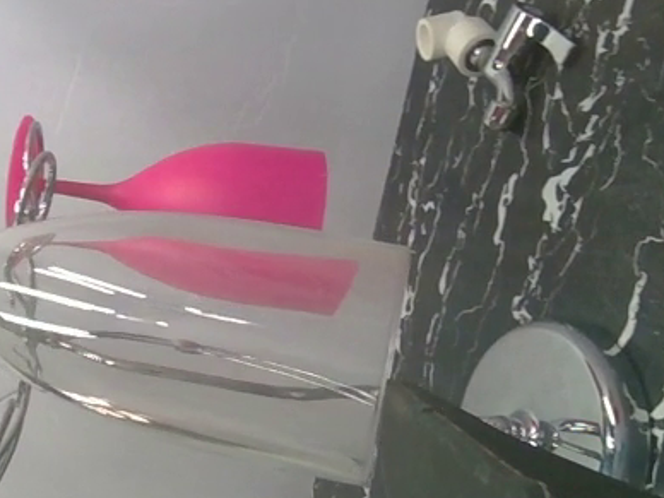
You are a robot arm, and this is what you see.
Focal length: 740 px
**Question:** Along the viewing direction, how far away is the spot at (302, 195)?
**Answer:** Close to 39.7 cm.

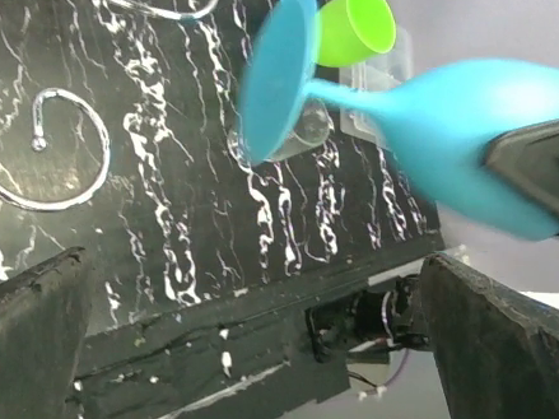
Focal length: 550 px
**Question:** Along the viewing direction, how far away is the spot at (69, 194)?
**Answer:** Close to 53.0 cm.

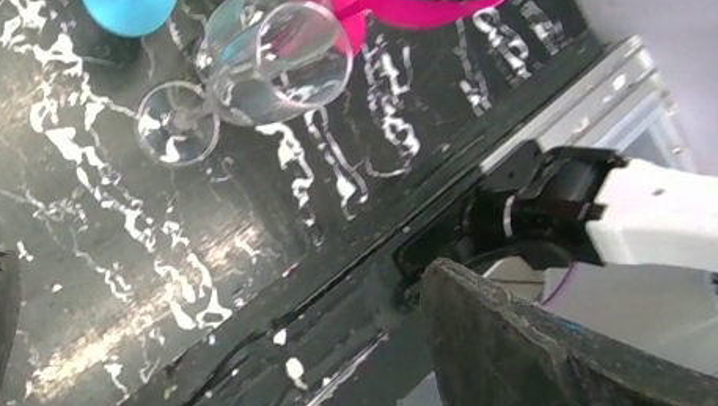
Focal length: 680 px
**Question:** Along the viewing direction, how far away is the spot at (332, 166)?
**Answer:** Close to 58.7 cm.

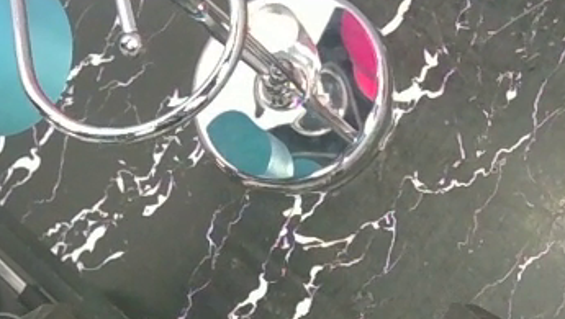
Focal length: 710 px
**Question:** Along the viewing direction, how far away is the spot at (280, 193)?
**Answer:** Close to 49.8 cm.

